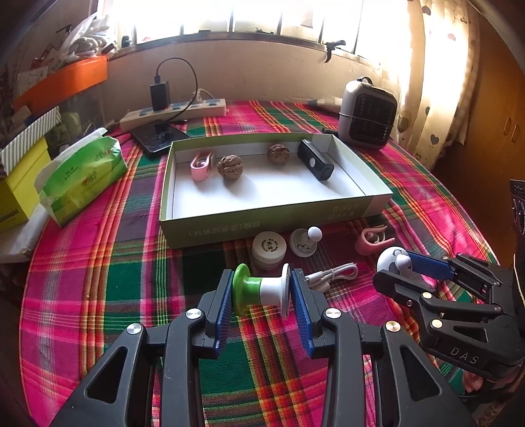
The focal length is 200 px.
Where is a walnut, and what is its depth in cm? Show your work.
Location: (230, 167)
Opposite edges: (217, 170), (243, 165)
Size in the image = √((243 − 217)² + (170 − 165)²) = 26 px
Physical size ≈ 2.9 cm
Distance from the camera = focal length × physical size ÷ size in the image = 200 × 2.9 ÷ 26 = 22.3 cm
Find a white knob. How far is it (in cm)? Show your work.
Location: (305, 241)
Opposite edges: (304, 228), (308, 257)
Size in the image = √((308 − 304)² + (257 − 228)²) = 29 px
Physical size ≈ 2.5 cm
Distance from the camera = focal length × physical size ÷ size in the image = 200 × 2.5 ÷ 29 = 17.2 cm
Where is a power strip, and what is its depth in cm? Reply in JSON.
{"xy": [174, 112], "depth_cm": 36.2}
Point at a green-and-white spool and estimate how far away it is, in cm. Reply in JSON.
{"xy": [261, 291], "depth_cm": 10.6}
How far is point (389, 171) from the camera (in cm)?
31.0
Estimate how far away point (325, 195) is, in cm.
23.4
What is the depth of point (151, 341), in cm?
6.3
